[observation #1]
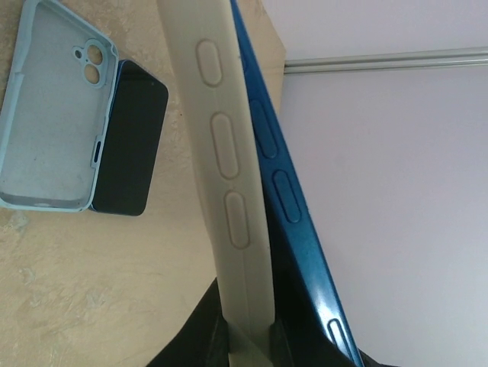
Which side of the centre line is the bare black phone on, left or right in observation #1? Left
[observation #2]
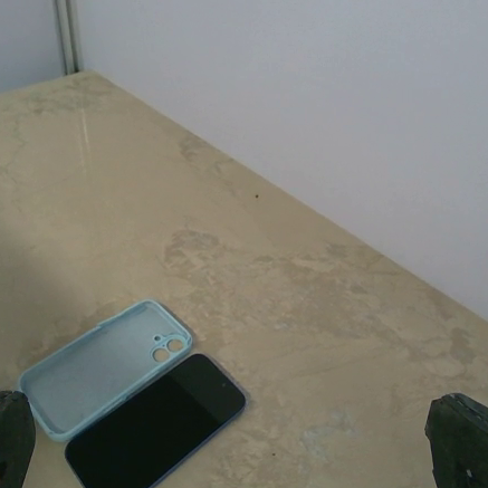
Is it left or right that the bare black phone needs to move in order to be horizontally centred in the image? Right
